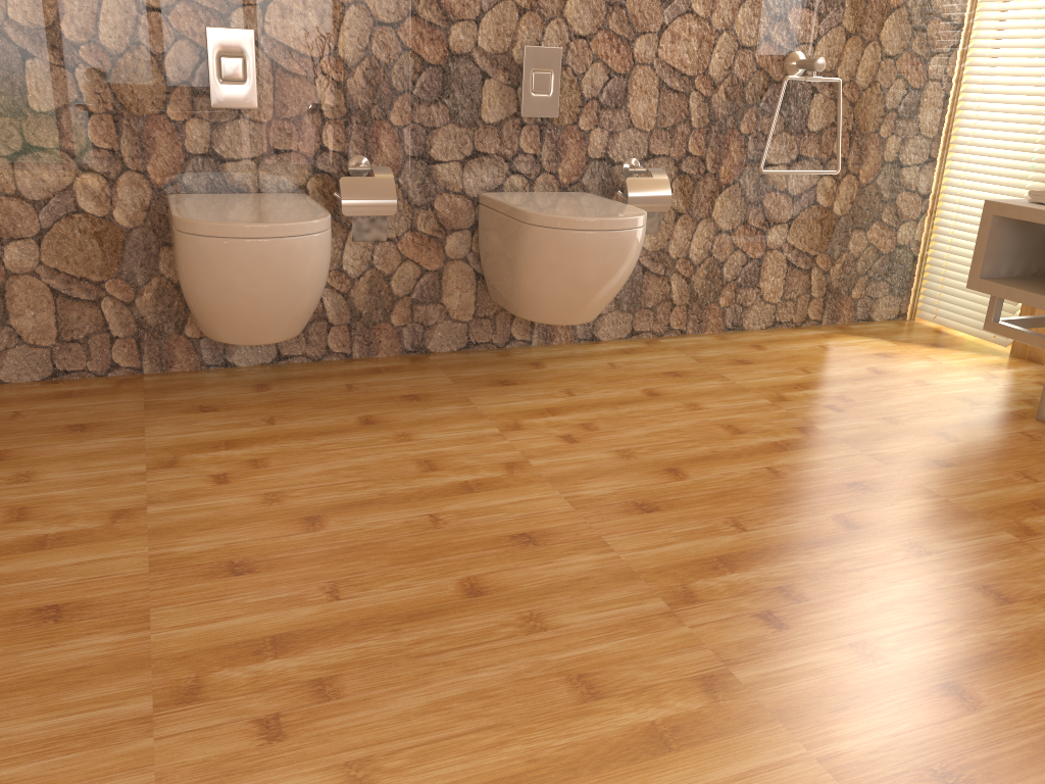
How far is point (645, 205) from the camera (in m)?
2.813
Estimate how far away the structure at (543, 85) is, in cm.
269.7
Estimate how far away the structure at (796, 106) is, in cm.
299.9
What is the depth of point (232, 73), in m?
2.369
